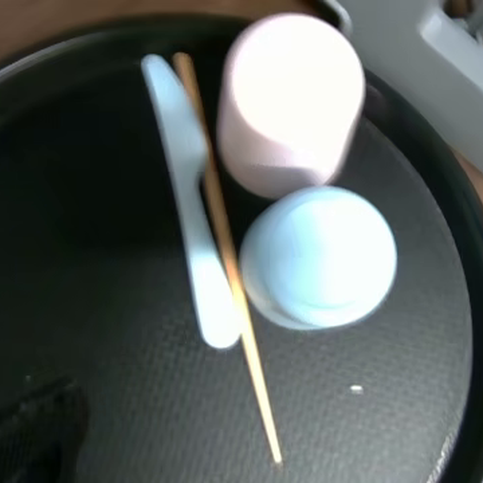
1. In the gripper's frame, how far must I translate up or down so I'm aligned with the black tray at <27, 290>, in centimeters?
down by 5.7 centimeters
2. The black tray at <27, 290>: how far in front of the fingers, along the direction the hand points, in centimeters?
13.2 centimeters
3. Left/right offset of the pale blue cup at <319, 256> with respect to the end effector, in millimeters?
right by 11 millimeters
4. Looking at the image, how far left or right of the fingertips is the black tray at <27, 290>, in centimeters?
left by 14.7 centimeters
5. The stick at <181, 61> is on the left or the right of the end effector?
left
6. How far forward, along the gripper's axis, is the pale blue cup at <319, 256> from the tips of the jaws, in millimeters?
82 millimeters
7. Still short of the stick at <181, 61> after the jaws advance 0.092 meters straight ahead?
yes
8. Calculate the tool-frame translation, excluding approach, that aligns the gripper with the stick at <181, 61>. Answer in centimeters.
left by 6.6 centimeters, up by 5.6 centimeters
